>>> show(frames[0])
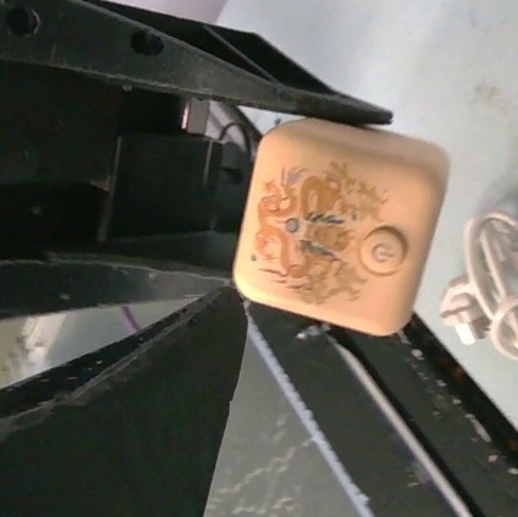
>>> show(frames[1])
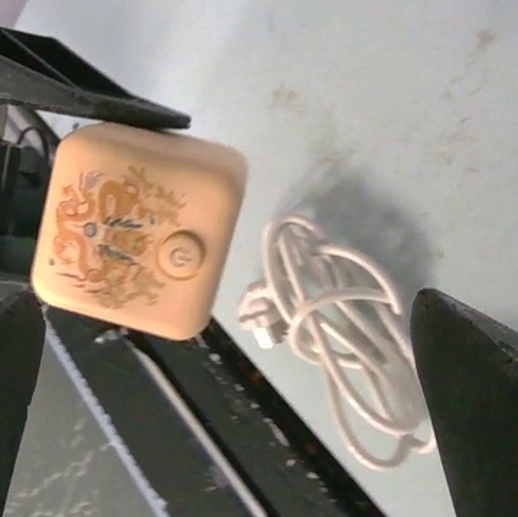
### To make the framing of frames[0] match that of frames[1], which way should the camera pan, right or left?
right

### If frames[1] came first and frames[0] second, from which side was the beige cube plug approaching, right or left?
left

